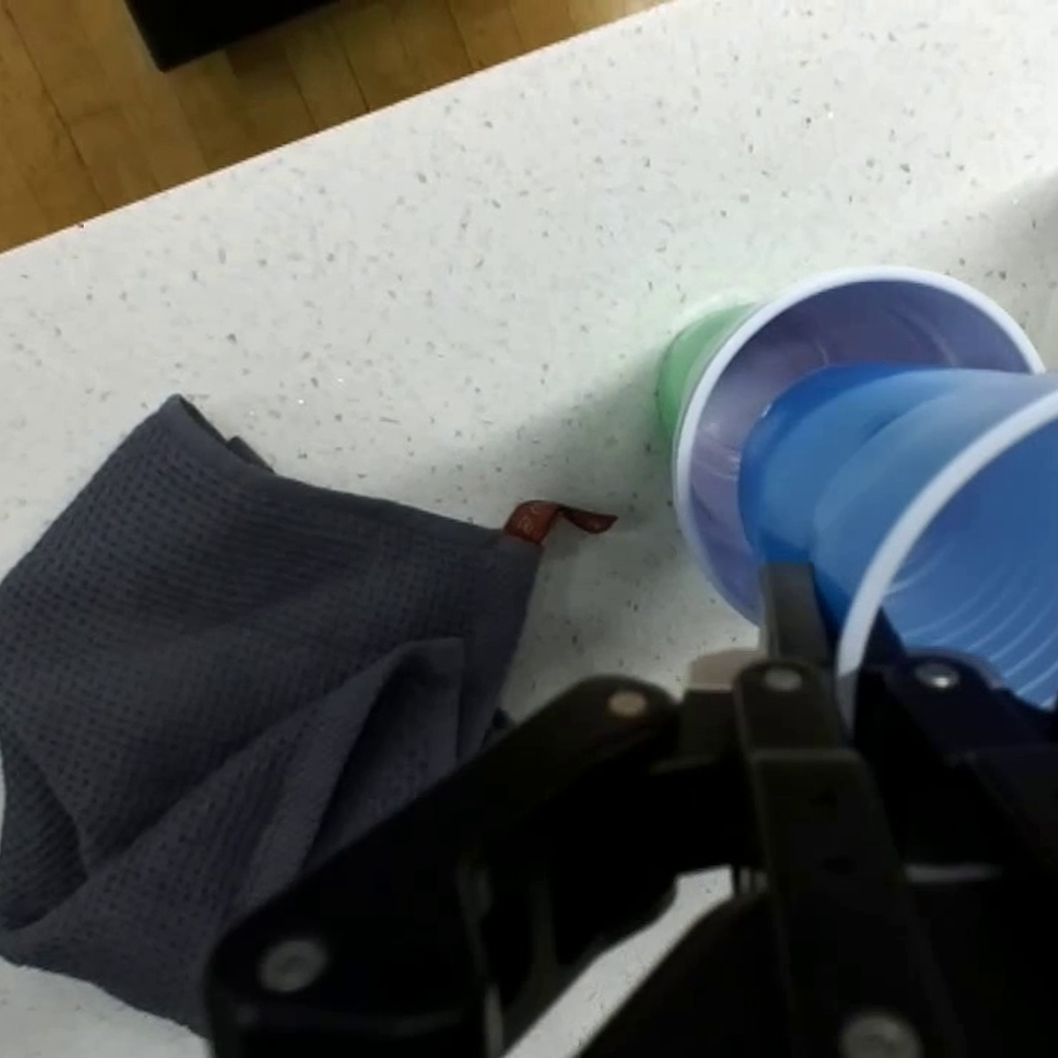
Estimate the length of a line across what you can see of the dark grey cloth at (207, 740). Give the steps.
Real size ≈ 17.4 cm
Endpoints: (104, 988), (312, 489)
Apparent size = √((312 - 104)² + (988 - 489)²) = 541 px
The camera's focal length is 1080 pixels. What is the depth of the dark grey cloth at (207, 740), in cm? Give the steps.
Distance = focal length × real size / apparent size = 1080 × 17.4 / 541 = 34.7 cm
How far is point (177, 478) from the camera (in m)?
0.317
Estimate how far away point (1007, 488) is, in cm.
23.5
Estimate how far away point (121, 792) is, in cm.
33.5
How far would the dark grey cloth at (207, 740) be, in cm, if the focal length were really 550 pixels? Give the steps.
Distance = focal length × real size / apparent size = 550 × 17.4 / 541 = 17.7 cm
